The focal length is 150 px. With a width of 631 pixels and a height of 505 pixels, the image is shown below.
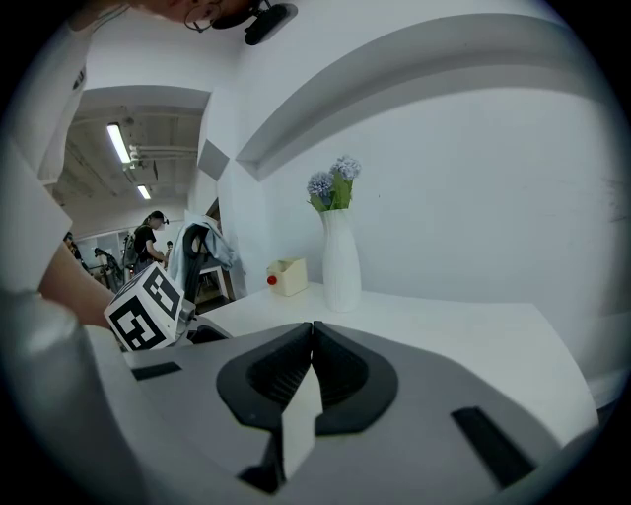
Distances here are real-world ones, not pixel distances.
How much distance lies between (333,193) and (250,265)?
2.555 feet

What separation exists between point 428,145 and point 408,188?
0.146 m

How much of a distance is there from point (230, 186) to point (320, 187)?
802 mm

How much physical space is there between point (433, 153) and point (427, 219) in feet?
0.639

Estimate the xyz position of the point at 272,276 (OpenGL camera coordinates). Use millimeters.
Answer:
(-145, -88, -475)

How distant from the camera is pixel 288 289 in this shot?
0.461 metres

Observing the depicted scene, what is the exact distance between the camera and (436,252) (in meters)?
0.367

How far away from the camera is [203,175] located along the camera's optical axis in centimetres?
165.6

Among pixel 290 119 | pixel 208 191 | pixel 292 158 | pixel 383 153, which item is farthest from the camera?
pixel 208 191

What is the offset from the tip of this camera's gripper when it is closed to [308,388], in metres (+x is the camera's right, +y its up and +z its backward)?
(-0.004, -0.133, -0.051)

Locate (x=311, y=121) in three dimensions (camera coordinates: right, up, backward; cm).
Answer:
(-2.5, 58.2, -55.3)

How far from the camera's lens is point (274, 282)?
0.474 metres

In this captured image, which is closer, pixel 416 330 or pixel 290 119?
pixel 416 330

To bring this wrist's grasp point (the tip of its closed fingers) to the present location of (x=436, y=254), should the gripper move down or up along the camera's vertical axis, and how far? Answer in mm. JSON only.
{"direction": "up", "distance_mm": 38}

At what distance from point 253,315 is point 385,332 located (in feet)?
1.053

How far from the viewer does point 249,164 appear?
0.847 metres

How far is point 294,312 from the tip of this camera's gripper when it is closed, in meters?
0.286

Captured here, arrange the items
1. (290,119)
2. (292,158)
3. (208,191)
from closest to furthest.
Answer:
(290,119) < (292,158) < (208,191)

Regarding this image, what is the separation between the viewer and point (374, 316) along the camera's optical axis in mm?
303

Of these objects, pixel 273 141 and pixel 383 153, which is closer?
pixel 383 153

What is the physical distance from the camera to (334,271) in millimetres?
328

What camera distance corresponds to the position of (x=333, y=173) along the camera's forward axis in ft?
0.837

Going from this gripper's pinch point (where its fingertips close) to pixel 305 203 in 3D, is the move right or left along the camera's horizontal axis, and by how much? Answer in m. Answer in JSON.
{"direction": "left", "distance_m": 0.046}

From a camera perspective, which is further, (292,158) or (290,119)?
(292,158)

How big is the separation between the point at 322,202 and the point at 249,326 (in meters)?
0.329

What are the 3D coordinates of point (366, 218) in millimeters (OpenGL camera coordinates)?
(172, 109, -496)

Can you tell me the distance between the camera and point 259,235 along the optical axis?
92.0 centimetres
